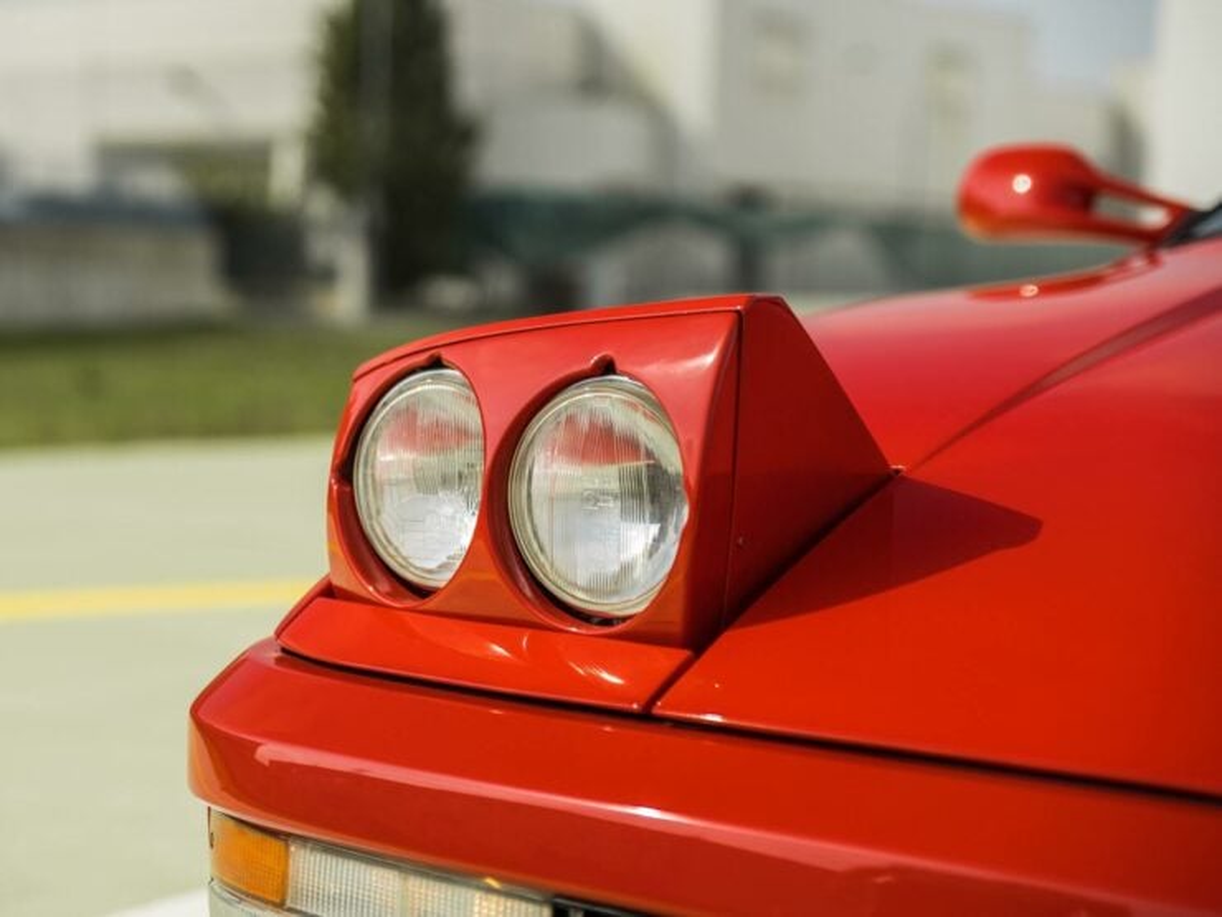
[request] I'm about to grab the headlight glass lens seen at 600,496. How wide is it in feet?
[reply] 0.5 ft
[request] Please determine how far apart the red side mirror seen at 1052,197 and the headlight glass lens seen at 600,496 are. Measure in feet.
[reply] 3.6 ft
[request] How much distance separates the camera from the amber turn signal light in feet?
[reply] 5.2 ft
